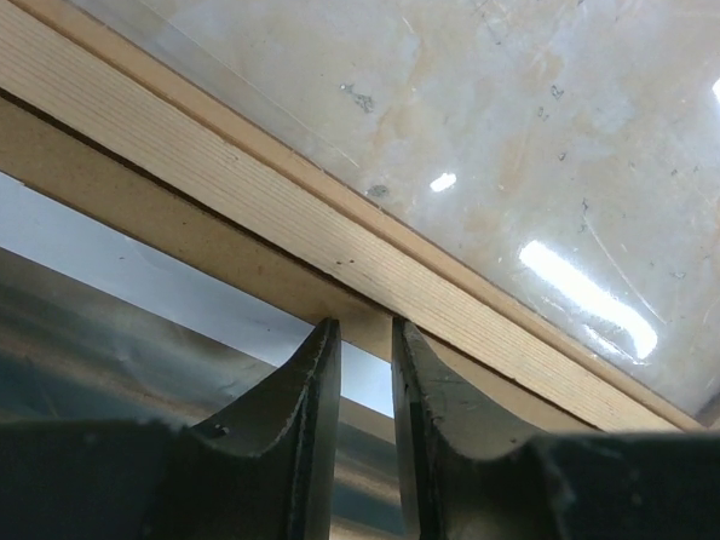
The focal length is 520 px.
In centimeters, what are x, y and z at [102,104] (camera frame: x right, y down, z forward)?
(-5.7, -3.7, 11.6)

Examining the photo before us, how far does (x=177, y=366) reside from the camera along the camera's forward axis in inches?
5.67

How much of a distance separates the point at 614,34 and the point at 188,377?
15.3 cm

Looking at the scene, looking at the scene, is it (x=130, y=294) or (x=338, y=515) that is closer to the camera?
(x=130, y=294)

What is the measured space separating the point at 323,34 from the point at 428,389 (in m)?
0.087

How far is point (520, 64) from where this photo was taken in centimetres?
14.1

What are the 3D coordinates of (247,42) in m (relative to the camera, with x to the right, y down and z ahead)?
(-0.027, -0.054, 0.123)

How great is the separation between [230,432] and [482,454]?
35 mm

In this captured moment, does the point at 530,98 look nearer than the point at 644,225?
Yes

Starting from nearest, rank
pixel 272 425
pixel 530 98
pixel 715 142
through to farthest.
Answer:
pixel 272 425 < pixel 530 98 < pixel 715 142

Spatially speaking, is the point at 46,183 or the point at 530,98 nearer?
the point at 46,183

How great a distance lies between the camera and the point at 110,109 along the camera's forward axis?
117 millimetres

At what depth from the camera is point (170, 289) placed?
5.30 inches

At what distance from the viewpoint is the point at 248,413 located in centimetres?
8.3

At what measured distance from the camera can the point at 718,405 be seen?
0.215 meters

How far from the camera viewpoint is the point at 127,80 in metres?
0.116

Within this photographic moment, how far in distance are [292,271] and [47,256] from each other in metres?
0.059

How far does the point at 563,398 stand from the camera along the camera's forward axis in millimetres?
179

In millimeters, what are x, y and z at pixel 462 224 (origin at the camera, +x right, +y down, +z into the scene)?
(31, -14, 155)

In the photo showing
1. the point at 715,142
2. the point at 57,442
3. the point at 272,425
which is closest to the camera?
the point at 57,442

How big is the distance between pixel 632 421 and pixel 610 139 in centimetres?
10.7

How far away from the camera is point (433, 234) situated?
15.4 cm

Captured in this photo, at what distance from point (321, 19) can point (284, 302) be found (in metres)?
0.072
